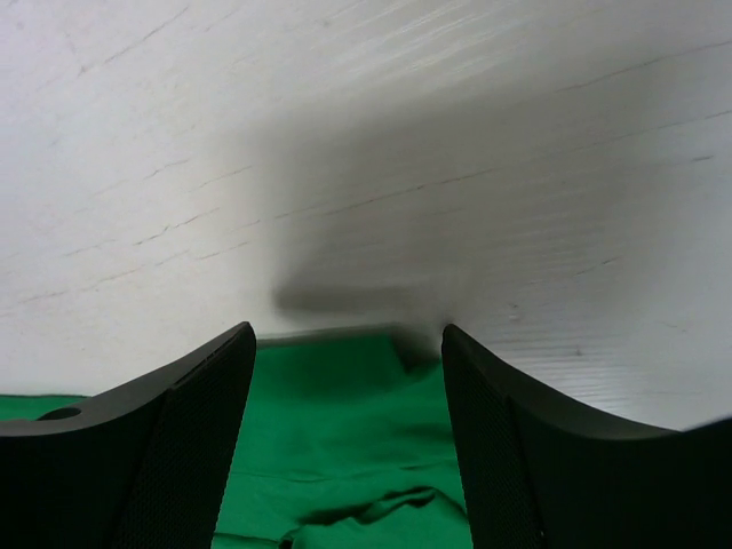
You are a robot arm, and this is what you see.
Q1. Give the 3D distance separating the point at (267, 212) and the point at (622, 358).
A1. Around 11.4 cm

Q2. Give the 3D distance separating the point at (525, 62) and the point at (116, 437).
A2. Around 9.5 cm

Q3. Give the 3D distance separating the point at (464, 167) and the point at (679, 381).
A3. Around 9.9 cm

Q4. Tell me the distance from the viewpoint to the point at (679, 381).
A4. Around 13.6 cm

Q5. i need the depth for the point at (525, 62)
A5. Around 8.4 cm

